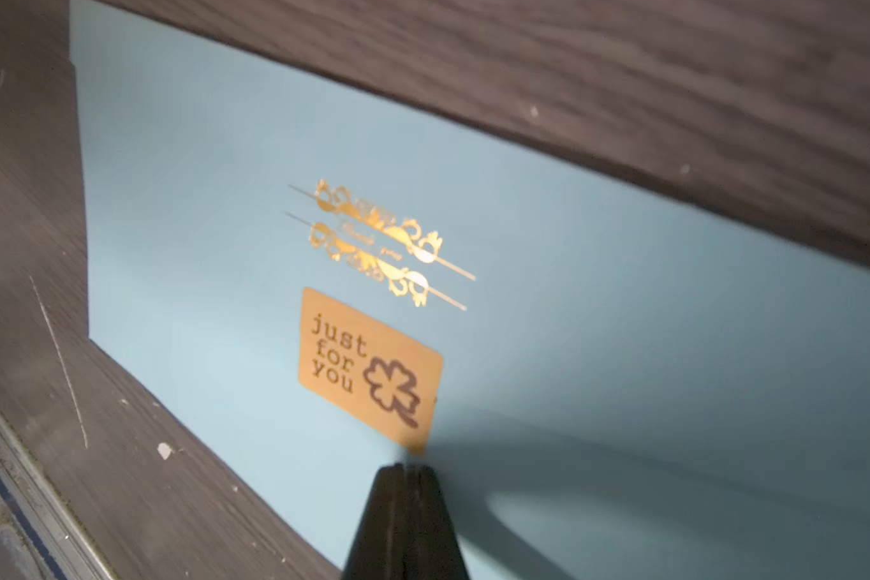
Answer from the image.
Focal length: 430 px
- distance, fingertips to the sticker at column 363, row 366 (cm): 3.0
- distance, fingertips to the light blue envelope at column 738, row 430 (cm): 6.3
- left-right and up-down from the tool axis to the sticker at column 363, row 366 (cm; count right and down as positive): [-1.3, -2.6]
